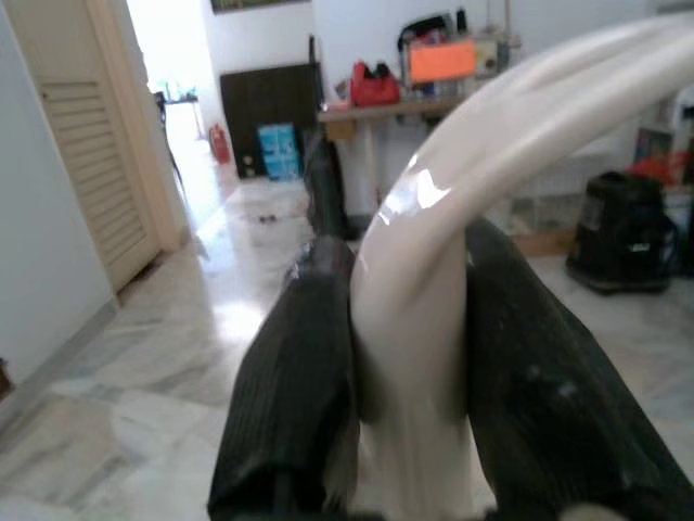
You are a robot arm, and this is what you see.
Operator: Let me know whether point (376,326) is farther from the camera than 8 cm.
Robot: no
Operator: Along the viewing direction, how far away is point (446,263) in centimetres? A rough figure will do.
Robot: 6
Operator: Estimate the camera's range to point (384,485). I need it in centimetres. A rough figure will do.
Robot: 9
Operator: What distance separates point (446,292) from the camera in centimetres? A rough figure will do.
Robot: 6
